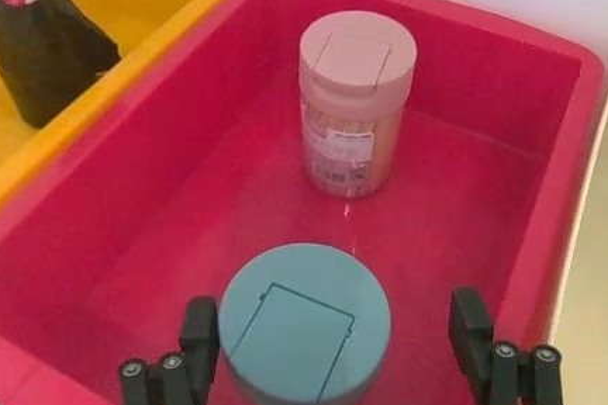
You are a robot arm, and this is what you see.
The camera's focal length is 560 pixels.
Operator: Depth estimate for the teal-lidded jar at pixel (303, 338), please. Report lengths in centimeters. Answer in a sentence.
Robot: Seen from the camera, the teal-lidded jar at pixel (303, 338) lies at a depth of 15.4cm.
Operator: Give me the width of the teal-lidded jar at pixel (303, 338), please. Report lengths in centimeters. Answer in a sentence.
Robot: To grasp the teal-lidded jar at pixel (303, 338), the gripper must open about 5.0cm.
